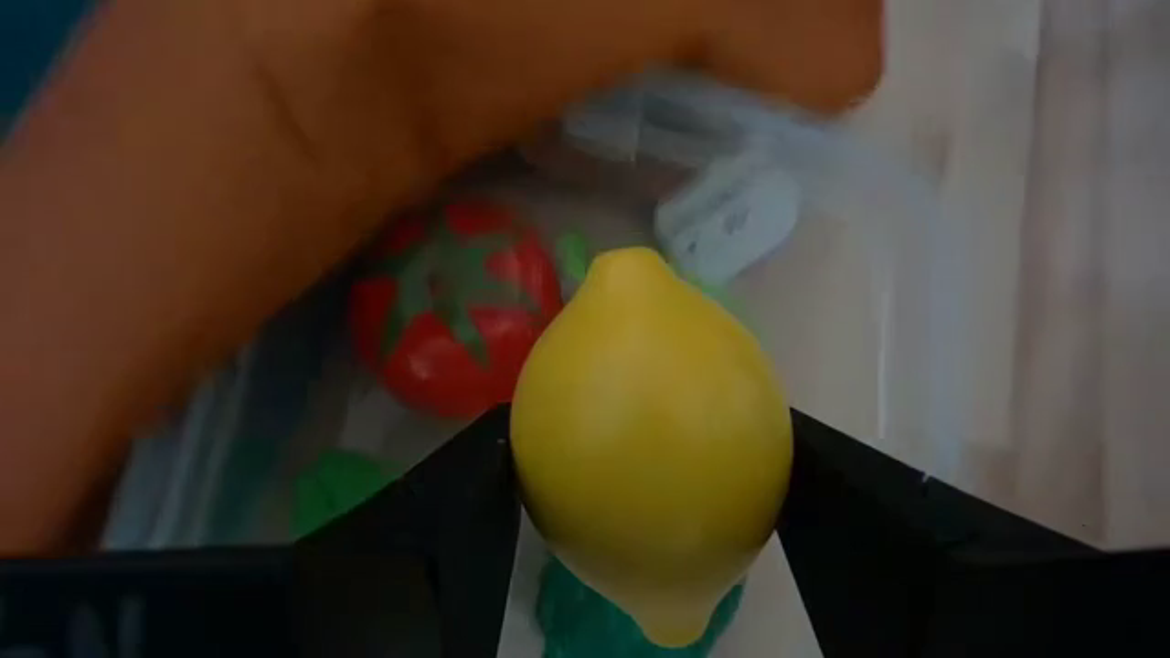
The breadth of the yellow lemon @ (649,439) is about forty-five millimetres.
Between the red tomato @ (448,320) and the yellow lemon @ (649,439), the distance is seventy-four millimetres.
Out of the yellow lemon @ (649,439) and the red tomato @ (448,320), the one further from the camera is the red tomato.
